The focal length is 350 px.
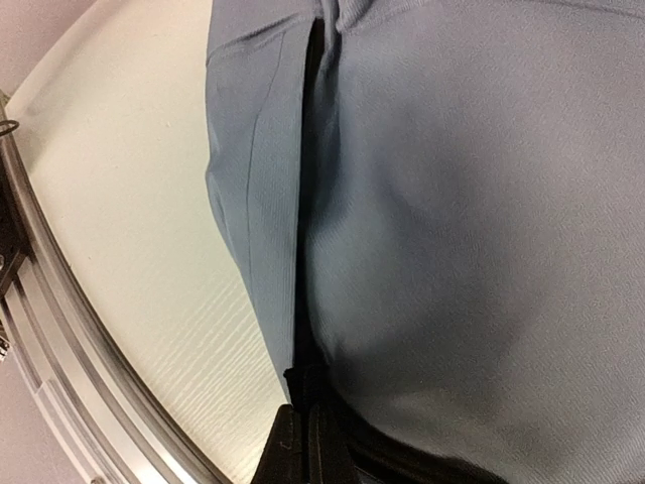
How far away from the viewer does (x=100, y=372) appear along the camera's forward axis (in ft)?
0.62

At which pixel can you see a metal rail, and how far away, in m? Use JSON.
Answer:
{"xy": [59, 383], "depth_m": 0.191}

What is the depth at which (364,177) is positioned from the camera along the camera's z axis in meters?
0.16

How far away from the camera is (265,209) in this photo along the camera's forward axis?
17.5 centimetres

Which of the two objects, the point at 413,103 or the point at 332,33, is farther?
the point at 332,33

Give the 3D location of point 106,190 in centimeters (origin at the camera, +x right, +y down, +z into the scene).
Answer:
(-15.7, -4.0, 22.7)

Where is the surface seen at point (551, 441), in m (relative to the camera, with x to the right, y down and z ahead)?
(0.100, 0.084, 0.107)

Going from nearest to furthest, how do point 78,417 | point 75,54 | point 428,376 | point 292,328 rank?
point 428,376
point 292,328
point 78,417
point 75,54

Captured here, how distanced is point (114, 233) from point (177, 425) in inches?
5.37

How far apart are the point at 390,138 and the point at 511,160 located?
0.195ft

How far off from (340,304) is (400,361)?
3.7 cm

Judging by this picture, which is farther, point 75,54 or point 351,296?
point 75,54

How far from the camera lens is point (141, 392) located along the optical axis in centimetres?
18.7

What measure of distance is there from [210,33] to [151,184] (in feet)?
0.43

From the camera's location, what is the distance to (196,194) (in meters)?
0.21

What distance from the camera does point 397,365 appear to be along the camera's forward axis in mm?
139

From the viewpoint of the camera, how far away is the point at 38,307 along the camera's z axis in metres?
0.21

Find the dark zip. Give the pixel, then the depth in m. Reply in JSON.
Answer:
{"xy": [308, 202], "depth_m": 0.173}

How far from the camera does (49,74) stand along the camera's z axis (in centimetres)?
28.8
